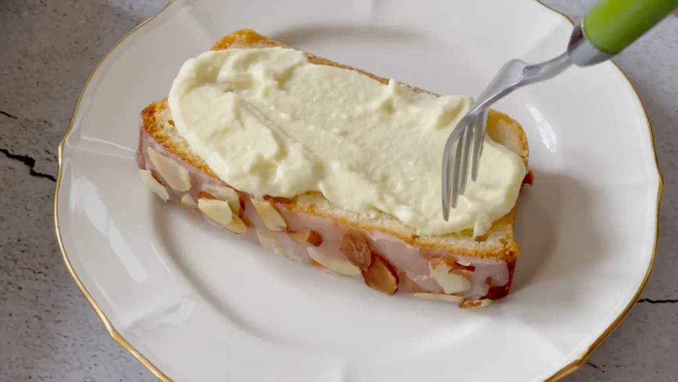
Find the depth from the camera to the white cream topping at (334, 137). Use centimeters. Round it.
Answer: The white cream topping at (334, 137) is at a depth of 24 cm.
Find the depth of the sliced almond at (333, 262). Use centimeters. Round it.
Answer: The sliced almond at (333, 262) is at a depth of 25 cm.
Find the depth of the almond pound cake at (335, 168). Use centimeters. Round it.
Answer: The almond pound cake at (335, 168) is at a depth of 24 cm.
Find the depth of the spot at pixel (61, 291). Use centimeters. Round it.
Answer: The spot at pixel (61, 291) is at a depth of 26 cm.
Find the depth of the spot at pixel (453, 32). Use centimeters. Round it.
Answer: The spot at pixel (453, 32) is at a depth of 30 cm.
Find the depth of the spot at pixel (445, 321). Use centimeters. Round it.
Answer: The spot at pixel (445, 321) is at a depth of 25 cm.
